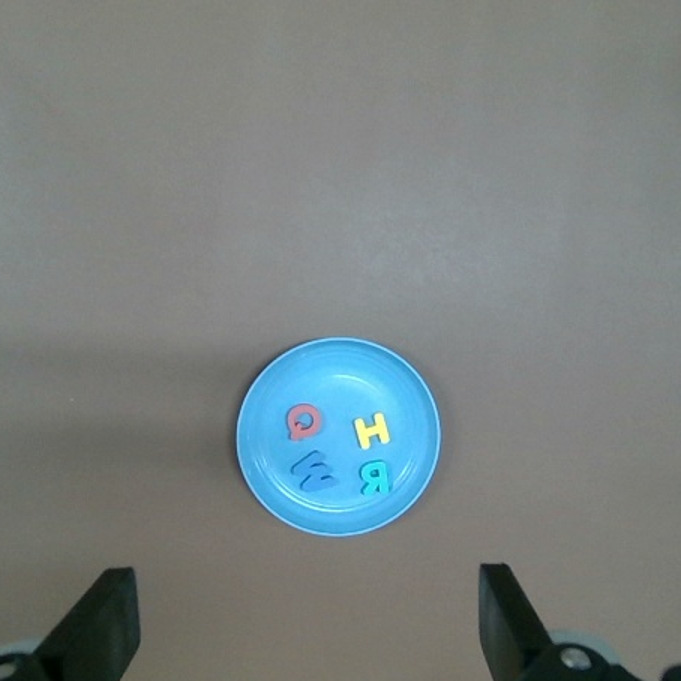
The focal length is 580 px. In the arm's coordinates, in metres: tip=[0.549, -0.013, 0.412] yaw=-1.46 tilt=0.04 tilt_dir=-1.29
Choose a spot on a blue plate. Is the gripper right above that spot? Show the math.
Blue plate: pixel (338, 375)
Spot straight below the gripper: (315, 378)
Offset right in the image ≈ 0.021 m
Offset up in the image ≈ 0.002 m
Image right, in the arm's axes = (cos(yaw), sin(yaw)) = (cos(-1.46), sin(-1.46)) = (0.111, -0.994)
Image up, in the arm's axes = (-sin(yaw), cos(yaw)) = (0.994, 0.111)
Move = offset right × image right + offset up × image up = 0.021 × (0.111, -0.994) + 0.002 × (0.994, 0.111) = (0.004, -0.021) m
Target = tip + move = (0.549, -0.013) + (0.004, -0.021) = (0.553, -0.034) m
Distance to move = √(0.004² + (-0.021)²) = 0.021 m
Lined up (within 0.02 m)? 0.021 ≥ 0.02, so no
